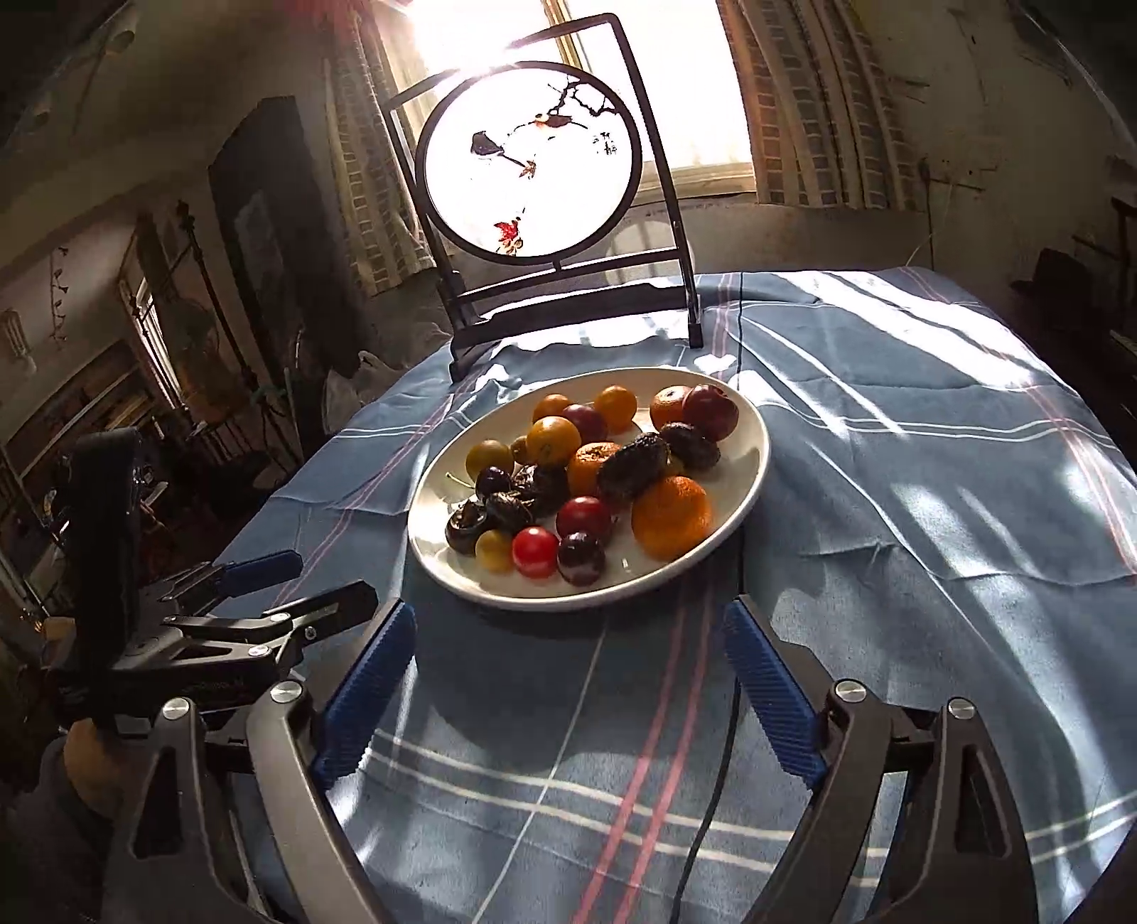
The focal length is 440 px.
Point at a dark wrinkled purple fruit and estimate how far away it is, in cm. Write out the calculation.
Pixel: (582, 553)
Edges: (557, 559), (605, 559)
Size in pixels = 605 - 557 = 48 px
Actual size ≈ 2.5 cm
Distance = focal length × actual size / size in pixels = 440 × 2.5 / 48 = 22.9 cm
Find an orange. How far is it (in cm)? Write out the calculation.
Pixel: (673, 511)
Edges: (639, 544), (704, 490)
Size in pixels = √((704 - 639)² + (544 - 490)²) = 85 px
Actual size ≈ 4.5 cm
Distance = focal length × actual size / size in pixels = 440 × 4.5 / 85 = 23.3 cm
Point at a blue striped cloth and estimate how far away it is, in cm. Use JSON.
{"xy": [941, 531], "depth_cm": 19.2}
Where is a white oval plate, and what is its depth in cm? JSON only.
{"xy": [732, 485], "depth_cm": 25.6}
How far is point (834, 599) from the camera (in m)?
0.188
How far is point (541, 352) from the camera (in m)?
0.590
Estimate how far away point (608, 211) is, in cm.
48.7
